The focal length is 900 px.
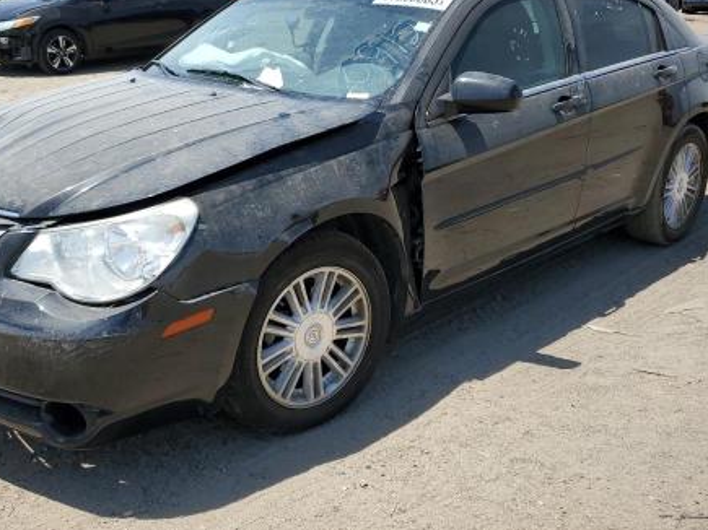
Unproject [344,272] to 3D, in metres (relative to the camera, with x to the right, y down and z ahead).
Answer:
(-0.04, 0.03, 3.38)

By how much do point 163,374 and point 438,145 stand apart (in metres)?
1.54

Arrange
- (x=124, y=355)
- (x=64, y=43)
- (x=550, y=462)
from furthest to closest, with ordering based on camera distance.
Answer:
(x=64, y=43), (x=550, y=462), (x=124, y=355)

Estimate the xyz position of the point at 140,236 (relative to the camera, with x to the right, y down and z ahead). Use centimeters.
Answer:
(-69, -9, 286)

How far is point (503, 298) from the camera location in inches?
191

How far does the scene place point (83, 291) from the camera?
9.16 feet

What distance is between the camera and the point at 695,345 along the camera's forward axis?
441 centimetres

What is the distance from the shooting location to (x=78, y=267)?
282 centimetres

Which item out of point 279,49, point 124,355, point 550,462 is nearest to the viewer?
point 124,355

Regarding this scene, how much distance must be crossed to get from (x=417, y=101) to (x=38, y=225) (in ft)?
5.31

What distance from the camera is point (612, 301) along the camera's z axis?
4873mm

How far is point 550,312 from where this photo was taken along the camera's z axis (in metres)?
4.69

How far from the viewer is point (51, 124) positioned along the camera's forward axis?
357 centimetres

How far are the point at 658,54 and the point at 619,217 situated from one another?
0.99 m

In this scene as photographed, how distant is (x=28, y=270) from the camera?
2848 millimetres

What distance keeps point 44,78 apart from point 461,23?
9.72 meters

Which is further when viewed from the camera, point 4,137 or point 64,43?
point 64,43

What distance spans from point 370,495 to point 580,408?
109 cm

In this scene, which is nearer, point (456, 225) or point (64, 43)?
point (456, 225)

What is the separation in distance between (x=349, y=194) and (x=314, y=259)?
286 mm

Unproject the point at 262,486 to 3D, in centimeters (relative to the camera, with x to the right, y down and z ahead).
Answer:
(-32, 77, 314)

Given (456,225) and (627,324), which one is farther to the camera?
(627,324)

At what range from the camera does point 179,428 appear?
3481mm
